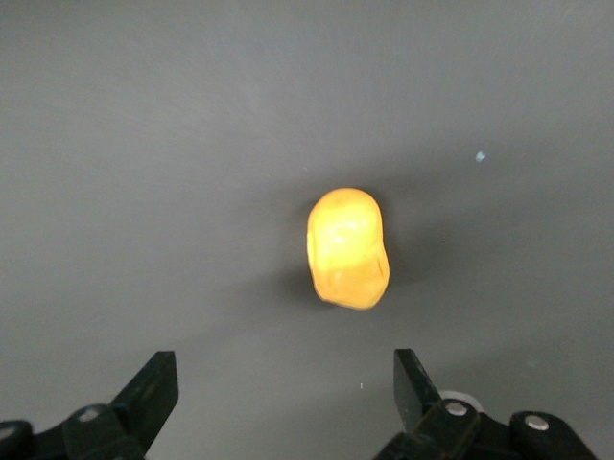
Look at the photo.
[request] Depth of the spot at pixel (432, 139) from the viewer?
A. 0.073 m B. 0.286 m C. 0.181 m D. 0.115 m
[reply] B. 0.286 m
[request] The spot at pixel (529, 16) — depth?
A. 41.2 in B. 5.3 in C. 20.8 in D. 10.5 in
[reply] D. 10.5 in
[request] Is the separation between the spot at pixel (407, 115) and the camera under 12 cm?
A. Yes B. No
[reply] B. No
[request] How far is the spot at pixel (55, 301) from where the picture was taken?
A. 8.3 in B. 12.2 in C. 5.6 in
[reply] B. 12.2 in
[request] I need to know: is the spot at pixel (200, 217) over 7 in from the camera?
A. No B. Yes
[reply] B. Yes
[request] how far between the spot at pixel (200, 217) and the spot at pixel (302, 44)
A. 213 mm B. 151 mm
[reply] B. 151 mm
